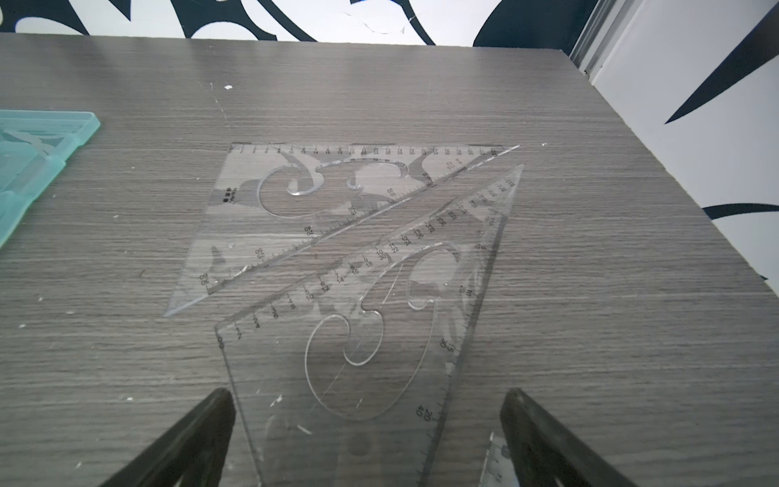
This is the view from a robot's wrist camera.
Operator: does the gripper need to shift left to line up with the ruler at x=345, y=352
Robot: Yes.
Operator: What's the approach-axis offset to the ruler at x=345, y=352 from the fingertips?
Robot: 4.0 cm.
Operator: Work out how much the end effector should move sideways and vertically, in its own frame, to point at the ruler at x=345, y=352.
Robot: Left 1.8 cm, down 2.1 cm.
